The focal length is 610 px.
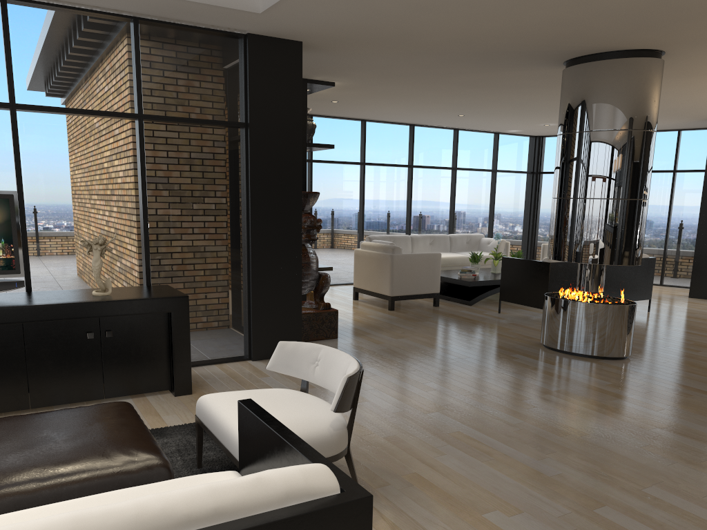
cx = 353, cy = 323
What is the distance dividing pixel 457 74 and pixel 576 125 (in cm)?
146

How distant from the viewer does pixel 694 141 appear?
413 inches

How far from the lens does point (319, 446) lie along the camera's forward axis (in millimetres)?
2699

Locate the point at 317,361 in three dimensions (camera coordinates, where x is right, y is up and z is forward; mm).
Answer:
(-192, -204, 3226)

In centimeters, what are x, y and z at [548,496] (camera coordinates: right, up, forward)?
(97, -87, 304)

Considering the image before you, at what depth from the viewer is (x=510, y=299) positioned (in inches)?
308

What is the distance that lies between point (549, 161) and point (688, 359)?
7195mm

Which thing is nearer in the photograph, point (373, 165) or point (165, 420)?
point (165, 420)

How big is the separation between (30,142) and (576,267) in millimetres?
5945

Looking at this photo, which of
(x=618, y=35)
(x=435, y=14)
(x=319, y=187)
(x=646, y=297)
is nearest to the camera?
(x=435, y=14)

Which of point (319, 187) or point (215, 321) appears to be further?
point (319, 187)

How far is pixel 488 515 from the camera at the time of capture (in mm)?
2853

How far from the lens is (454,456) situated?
11.5 feet

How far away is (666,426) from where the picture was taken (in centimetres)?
405

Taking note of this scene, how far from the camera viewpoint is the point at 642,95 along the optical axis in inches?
207

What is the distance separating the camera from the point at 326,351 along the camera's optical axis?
10.5ft

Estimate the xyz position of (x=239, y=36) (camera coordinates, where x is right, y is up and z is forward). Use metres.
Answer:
(-0.93, 2.33, 4.94)

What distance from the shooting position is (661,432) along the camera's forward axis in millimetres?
3935

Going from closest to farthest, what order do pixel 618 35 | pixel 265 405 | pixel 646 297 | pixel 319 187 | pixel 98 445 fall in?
pixel 98 445
pixel 265 405
pixel 618 35
pixel 646 297
pixel 319 187

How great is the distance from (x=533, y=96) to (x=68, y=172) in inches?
221

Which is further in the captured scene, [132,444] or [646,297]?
[646,297]

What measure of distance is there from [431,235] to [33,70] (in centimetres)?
750

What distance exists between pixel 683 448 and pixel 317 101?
6439mm
